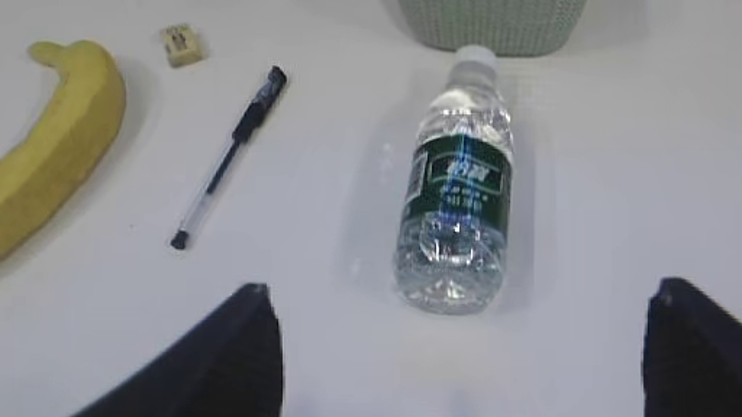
Q: How far ahead of your fingertips is the black pen, counting only the way the gripper faces? A rough figure will do. Say it as you would aloud.
A: Thirty-five centimetres.
Q: What left-right shift would put the TCP in line with the black pen? A rough figure will do. Say it as you would aloud.
A: Thirteen centimetres left.
